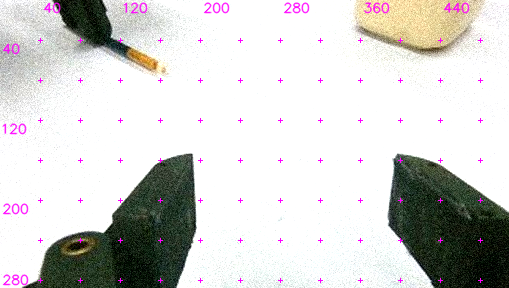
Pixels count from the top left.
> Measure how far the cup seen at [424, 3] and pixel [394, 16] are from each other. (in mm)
about 24 millimeters
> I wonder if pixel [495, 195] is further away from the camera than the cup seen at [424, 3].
no
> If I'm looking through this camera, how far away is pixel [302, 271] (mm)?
about 141 millimeters
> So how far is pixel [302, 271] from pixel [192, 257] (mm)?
about 48 millimeters
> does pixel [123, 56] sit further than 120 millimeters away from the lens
yes
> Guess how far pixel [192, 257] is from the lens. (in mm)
about 149 millimeters
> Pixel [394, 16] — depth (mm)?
about 255 millimeters
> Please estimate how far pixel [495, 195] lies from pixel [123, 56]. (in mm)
about 266 millimeters
